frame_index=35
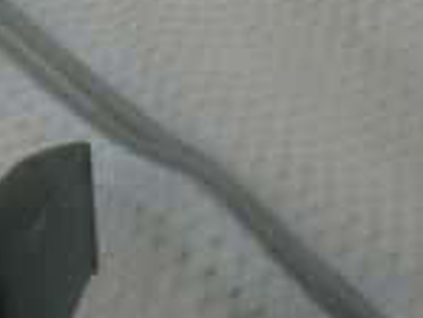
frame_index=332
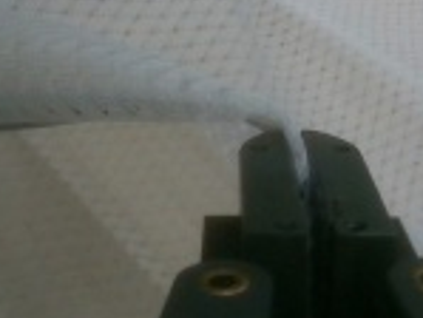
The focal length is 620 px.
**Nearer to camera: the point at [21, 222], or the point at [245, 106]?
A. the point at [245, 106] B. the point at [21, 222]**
A.

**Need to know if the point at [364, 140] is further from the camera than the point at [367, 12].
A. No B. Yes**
A.

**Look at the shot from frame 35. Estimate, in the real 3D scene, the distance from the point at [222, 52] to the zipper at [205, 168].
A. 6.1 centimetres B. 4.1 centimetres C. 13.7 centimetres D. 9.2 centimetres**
B.

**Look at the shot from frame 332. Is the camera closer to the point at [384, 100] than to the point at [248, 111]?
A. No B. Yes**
A.

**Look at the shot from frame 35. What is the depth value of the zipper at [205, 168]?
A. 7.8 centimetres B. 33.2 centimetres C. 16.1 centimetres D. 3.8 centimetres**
C.

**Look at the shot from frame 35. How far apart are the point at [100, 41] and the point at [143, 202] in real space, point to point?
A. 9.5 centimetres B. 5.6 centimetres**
B.

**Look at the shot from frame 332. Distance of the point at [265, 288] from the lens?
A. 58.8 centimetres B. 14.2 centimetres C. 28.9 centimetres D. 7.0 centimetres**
D.

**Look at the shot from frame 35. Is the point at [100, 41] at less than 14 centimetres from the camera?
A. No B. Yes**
A.

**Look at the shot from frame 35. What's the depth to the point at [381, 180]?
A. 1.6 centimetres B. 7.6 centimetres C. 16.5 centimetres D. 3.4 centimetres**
C.

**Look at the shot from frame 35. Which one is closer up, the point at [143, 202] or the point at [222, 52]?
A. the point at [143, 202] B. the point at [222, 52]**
A.

